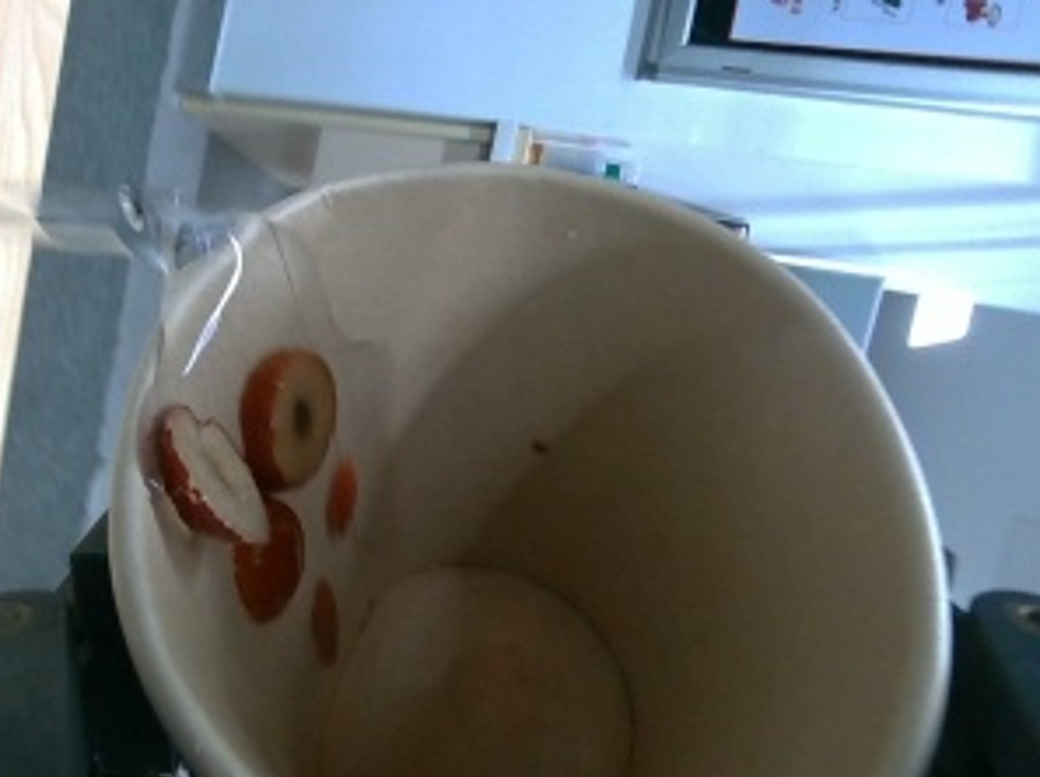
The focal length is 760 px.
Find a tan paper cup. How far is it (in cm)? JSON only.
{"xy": [618, 652], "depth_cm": 14.4}
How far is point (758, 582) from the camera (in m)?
0.091
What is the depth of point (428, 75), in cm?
143.1
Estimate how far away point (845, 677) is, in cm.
7.2
